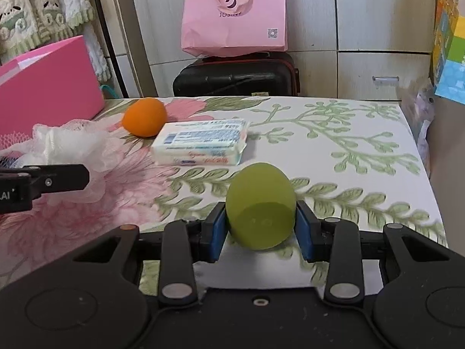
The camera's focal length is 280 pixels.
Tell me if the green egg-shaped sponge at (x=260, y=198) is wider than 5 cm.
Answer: No
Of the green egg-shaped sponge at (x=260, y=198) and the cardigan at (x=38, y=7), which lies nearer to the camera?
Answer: The green egg-shaped sponge
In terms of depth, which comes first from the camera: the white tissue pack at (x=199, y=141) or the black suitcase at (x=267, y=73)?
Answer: The white tissue pack
